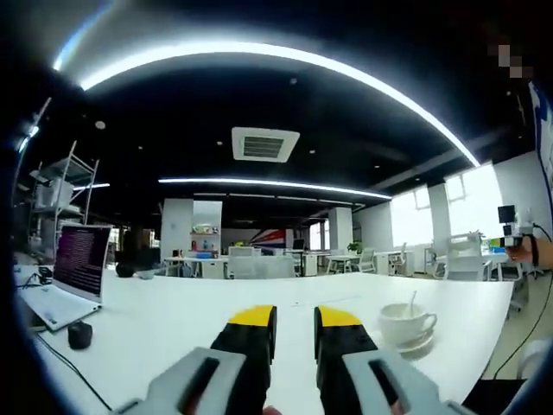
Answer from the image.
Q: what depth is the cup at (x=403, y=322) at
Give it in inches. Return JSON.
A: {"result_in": 9.0}
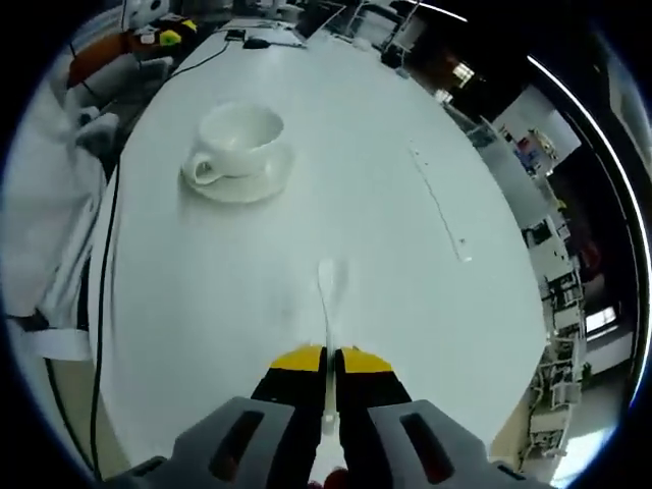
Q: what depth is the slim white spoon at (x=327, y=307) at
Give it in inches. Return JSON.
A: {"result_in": 8.8}
